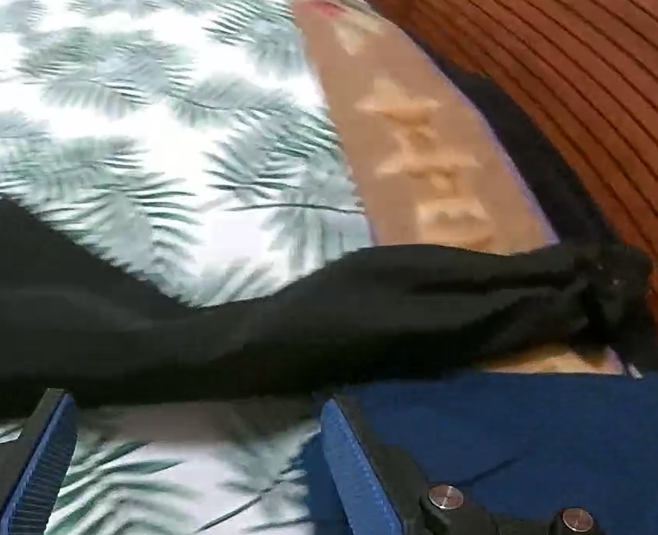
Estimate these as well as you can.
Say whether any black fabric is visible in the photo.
Yes, a long piece of black fabric stretches across the photo.
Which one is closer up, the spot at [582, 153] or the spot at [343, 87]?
the spot at [343, 87]
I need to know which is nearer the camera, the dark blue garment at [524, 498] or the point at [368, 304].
the dark blue garment
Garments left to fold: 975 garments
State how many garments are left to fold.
975 garments
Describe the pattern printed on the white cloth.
The white cloth is printed with green, palm-like leaves.
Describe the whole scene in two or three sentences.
A long piece of black fabric lies across a white cloth printed with green leaves, with dark blue fabric at the lower right. Behind it are a tan strip with lighter markings and a reddish-brown ridged surface. The two blue-padded jaws of a gripper show at the bottom edge.
